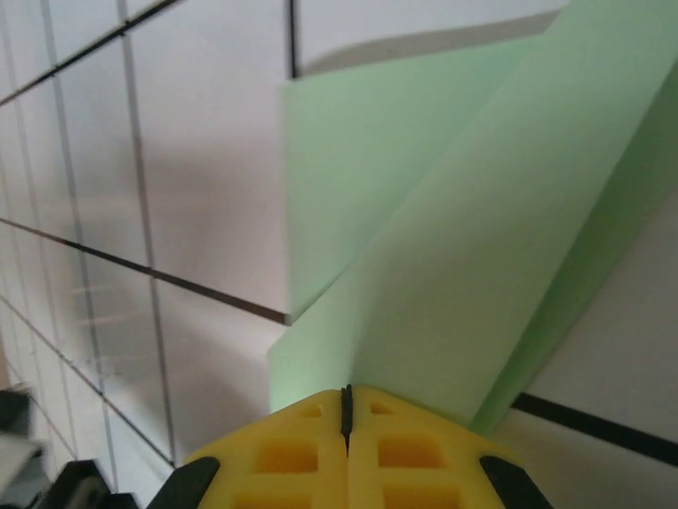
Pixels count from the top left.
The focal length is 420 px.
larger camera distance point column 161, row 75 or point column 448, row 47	point column 161, row 75
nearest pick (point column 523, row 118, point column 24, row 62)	point column 523, row 118
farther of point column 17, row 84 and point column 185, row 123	point column 17, row 84
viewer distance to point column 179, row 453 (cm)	20.0
